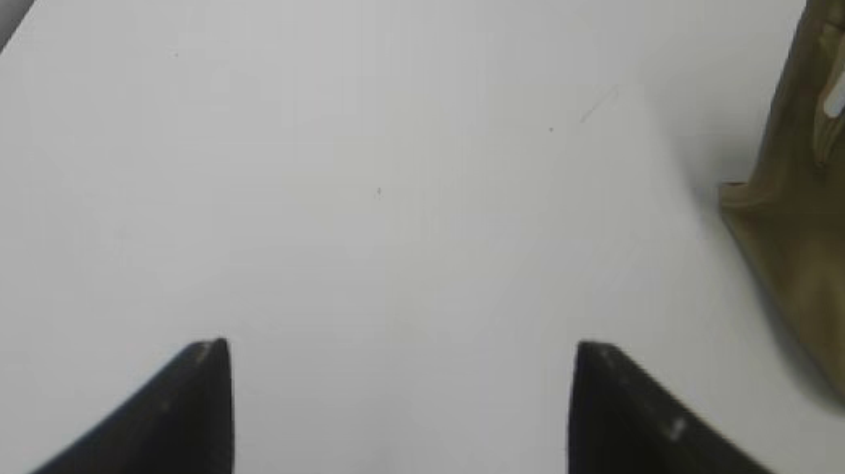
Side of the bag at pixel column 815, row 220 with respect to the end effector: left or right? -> The answer is right.
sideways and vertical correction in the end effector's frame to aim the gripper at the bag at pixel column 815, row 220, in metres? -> Move the gripper 0.22 metres to the right and 0.09 metres down.
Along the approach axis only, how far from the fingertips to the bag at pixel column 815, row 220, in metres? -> Estimated 0.28 metres.
